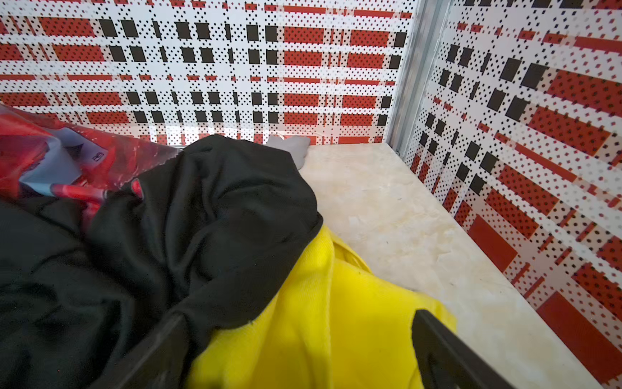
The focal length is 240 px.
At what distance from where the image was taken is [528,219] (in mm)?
289

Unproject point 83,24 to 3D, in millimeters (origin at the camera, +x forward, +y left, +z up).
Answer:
(347, 346, 241)

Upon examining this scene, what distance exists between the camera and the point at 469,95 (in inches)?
14.09

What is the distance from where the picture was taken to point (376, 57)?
438 millimetres

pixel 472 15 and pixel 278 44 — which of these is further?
pixel 278 44

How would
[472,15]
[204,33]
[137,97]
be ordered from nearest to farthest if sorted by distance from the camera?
1. [472,15]
2. [204,33]
3. [137,97]

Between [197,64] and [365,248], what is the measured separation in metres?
0.395

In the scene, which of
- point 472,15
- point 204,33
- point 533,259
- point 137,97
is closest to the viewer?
point 533,259

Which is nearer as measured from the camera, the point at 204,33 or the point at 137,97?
the point at 204,33

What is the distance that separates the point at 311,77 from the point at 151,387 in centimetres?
45.5

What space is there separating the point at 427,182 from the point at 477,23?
0.776 feet

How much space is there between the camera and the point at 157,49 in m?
0.384

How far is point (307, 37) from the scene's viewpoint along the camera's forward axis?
0.407 meters

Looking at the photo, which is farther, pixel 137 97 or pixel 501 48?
pixel 137 97

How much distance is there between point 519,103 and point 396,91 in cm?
22.1

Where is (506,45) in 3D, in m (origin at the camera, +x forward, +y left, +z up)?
(0.299, -0.237, 0.170)

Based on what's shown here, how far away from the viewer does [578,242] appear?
0.245m

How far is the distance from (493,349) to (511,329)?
0.099 ft

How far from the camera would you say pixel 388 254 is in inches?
10.70

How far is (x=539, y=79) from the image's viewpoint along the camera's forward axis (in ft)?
0.879

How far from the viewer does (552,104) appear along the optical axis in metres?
0.258

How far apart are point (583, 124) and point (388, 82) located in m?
0.290

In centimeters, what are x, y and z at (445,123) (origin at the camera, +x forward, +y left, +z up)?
(40.7, -22.1, 11.0)
